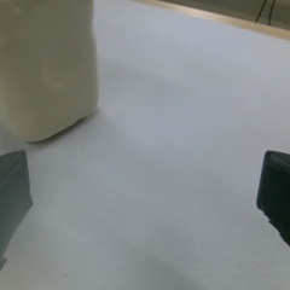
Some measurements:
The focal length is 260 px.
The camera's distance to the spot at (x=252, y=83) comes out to 11 inches.
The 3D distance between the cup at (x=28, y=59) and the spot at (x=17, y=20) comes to 1 inch.
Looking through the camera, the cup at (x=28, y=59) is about 6 inches away.
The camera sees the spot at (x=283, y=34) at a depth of 17 inches.
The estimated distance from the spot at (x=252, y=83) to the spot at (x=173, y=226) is 8 inches.
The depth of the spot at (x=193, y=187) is 7 inches.
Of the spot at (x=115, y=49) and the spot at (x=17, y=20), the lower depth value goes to the spot at (x=17, y=20).
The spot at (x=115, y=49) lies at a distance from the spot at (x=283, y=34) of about 11 inches.
